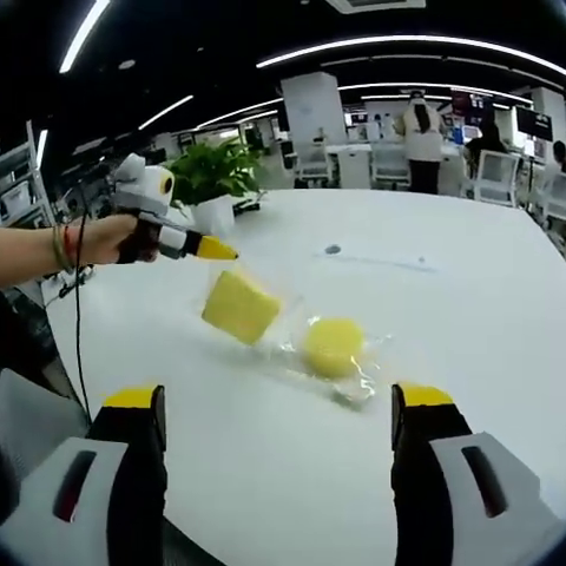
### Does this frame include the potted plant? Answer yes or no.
Yes

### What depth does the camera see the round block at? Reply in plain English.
Around 29.9 cm.

